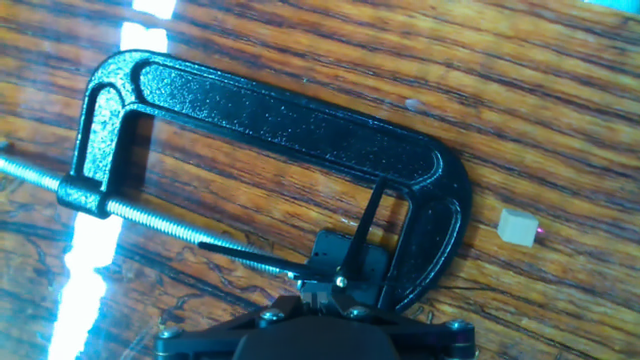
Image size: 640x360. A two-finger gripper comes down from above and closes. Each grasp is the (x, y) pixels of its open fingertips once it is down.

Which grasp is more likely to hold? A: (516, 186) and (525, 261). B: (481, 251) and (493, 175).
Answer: A

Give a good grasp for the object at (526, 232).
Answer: [[484, 218], [545, 230]]

